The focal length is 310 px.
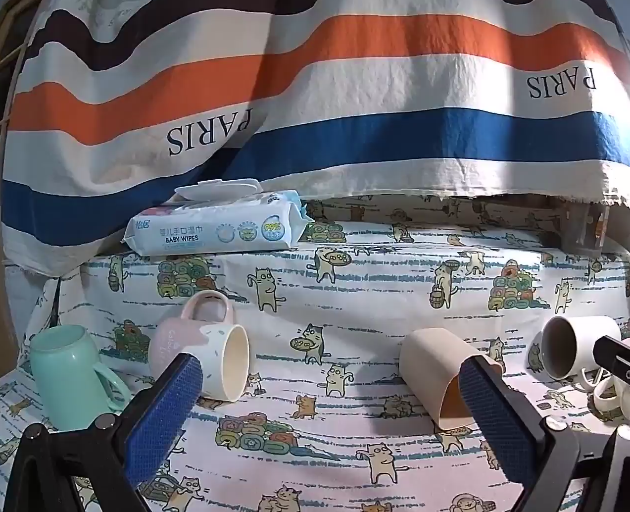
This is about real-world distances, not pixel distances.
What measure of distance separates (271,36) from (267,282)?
328 mm

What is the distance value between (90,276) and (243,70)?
33.2 cm

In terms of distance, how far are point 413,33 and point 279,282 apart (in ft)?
1.155

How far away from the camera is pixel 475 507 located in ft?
0.440

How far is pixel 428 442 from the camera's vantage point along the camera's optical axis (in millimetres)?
215

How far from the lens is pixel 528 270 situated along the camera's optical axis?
309mm

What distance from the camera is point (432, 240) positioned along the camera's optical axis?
0.386m

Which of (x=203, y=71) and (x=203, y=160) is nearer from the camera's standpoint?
(x=203, y=71)

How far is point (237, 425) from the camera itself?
0.764 ft

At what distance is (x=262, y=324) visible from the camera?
334 mm

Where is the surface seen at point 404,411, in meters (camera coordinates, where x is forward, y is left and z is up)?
(0.267, -0.088, -0.155)

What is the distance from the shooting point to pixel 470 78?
0.960ft

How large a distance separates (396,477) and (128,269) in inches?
14.04

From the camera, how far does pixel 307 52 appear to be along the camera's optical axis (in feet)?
1.046

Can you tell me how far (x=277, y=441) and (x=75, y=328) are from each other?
0.242m

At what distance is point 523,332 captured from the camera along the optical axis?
1.057 feet

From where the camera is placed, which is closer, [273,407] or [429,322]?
[273,407]

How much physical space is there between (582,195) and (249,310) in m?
0.442

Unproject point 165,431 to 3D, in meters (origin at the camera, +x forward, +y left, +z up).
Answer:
(0.073, 0.046, -0.052)

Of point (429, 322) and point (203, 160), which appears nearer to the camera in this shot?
point (429, 322)

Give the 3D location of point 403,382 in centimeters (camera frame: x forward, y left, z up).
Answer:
(31.9, -10.1, -14.5)
